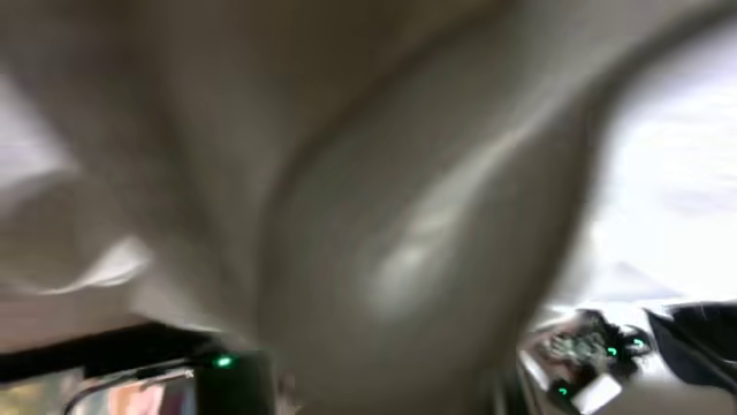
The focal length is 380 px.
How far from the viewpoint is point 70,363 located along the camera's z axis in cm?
28.1

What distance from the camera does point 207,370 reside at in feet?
1.00

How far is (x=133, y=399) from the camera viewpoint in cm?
30.5

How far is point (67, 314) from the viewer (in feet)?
0.66

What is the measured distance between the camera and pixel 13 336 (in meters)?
0.22

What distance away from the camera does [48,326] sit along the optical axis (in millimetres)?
215
